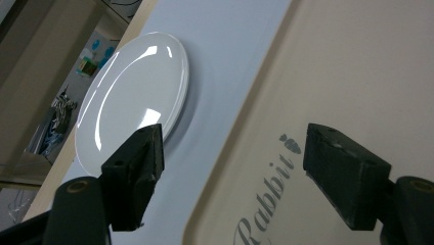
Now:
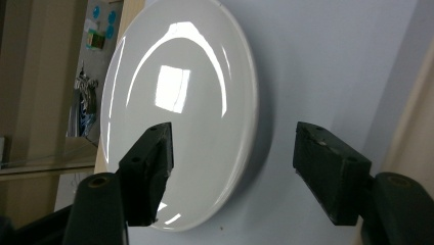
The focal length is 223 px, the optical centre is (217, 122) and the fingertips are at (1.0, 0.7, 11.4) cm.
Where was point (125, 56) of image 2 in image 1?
[112, 68]
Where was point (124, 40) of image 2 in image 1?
[117, 54]
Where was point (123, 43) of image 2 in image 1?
[115, 57]
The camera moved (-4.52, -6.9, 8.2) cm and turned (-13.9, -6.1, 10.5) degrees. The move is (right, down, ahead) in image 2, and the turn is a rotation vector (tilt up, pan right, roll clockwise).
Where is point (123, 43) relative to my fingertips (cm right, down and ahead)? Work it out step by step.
In image 1: (115, 57)
Lens distortion: small
With the camera's turn undone = (115, 57) rotated by (13.9, 6.1, -10.5) degrees = (119, 17)
Shift in y = 17 − 43 = -26 px
Pixels from centre = 17 − 122 = -105 px
Depth = (focal length × move down − pixels from centre × move ahead) / shift = (223 × (-6.9) − (-105) × 8.2) / (-26) = (-1538.7 − (-861)) / (-26) = -677.7 / (-26) = 26.1 cm
Right of the camera ≈ -11.1 cm
Down from the camera ≈ -9.4 cm
From the fingertips = (right, down, depth) − fingertips = (-11.1, -9.4, 26.1) − (1.0, 0.7, 11.4) = (-12.1, -10.1, 14.7) cm
Between the fingers? no
